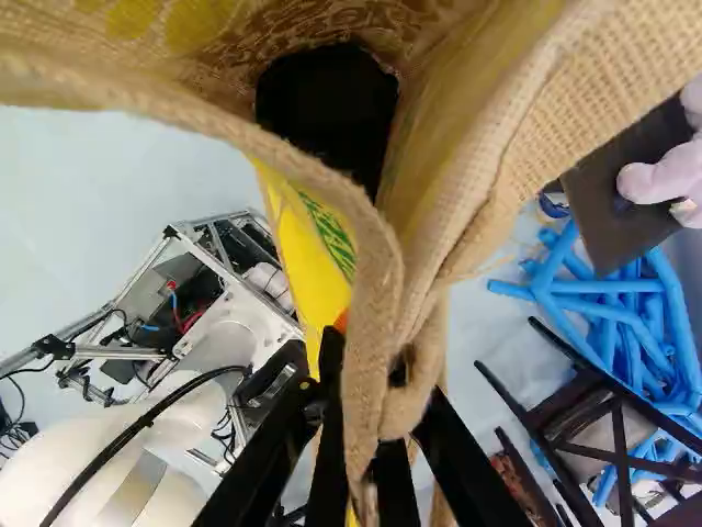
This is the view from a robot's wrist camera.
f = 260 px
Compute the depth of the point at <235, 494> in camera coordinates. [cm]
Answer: 8.2cm.
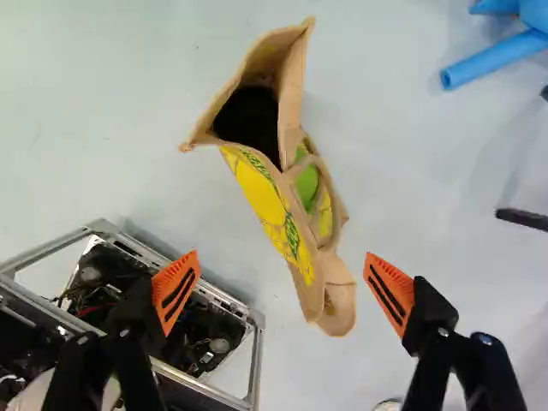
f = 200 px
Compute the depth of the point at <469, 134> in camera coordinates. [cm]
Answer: 57.7cm.
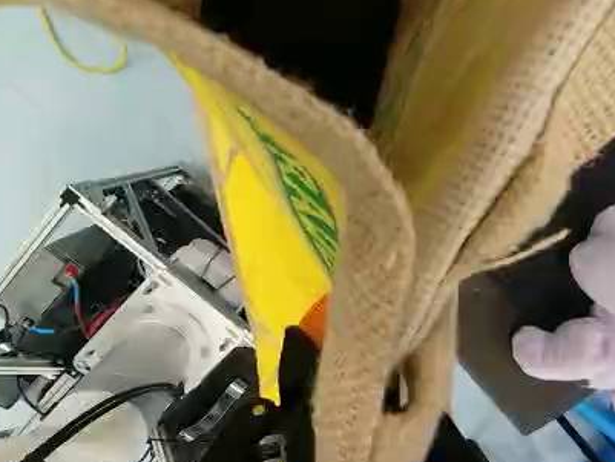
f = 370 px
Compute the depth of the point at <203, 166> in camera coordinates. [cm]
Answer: 117.6cm.
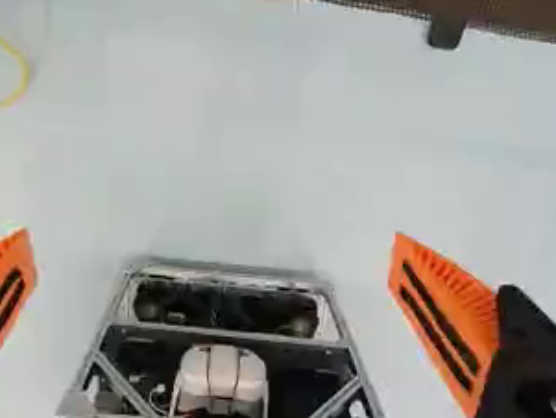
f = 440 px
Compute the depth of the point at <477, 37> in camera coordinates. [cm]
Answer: 112.9cm.
